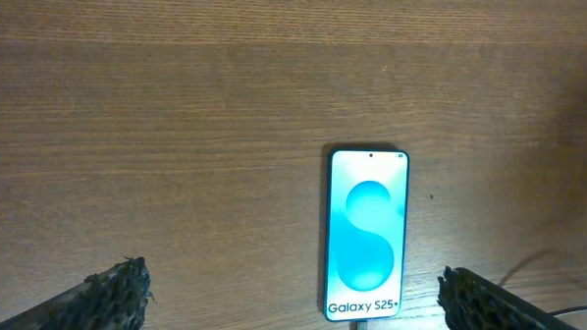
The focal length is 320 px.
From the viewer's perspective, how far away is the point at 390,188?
29.0 cm

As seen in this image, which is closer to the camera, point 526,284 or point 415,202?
point 415,202

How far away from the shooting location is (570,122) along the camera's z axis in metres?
0.334

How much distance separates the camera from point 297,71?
28.0cm

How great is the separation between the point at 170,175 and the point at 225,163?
0.150 feet

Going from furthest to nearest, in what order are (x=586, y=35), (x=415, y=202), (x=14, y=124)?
(x=586, y=35)
(x=415, y=202)
(x=14, y=124)

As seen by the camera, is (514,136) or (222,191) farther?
(514,136)

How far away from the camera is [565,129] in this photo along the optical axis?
1.093ft

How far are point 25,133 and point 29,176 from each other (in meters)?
0.033

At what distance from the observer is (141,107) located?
260 millimetres

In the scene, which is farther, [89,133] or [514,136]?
[514,136]

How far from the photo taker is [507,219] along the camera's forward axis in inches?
12.82

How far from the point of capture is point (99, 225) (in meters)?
0.258

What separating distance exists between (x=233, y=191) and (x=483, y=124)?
25.4cm

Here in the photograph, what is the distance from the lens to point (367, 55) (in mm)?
291

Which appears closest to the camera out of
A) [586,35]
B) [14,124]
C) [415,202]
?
[14,124]

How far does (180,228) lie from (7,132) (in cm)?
14.6

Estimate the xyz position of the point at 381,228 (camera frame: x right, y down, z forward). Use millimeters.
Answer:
(81, 58, 290)

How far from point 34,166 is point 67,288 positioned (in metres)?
0.100

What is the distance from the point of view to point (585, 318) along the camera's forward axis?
350 mm

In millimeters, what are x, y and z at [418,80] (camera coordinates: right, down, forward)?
(119, -81, 300)

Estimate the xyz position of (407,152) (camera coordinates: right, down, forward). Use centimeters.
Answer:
(10.9, -1.2, 30.2)

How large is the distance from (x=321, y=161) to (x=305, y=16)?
0.128 m
